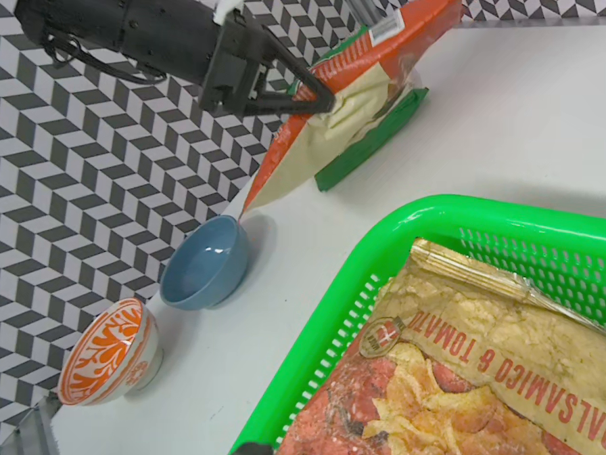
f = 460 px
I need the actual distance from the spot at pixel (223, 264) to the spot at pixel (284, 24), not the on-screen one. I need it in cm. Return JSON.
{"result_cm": 40.3}
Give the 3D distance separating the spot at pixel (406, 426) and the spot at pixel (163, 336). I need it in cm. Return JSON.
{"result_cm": 44.0}
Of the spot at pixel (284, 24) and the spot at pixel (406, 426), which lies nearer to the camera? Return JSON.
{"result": "spot at pixel (406, 426)"}
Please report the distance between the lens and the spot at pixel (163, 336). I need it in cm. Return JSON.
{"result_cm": 63.9}
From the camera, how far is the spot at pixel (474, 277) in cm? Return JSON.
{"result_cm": 28.6}
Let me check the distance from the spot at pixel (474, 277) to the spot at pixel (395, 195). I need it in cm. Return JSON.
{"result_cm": 21.7}
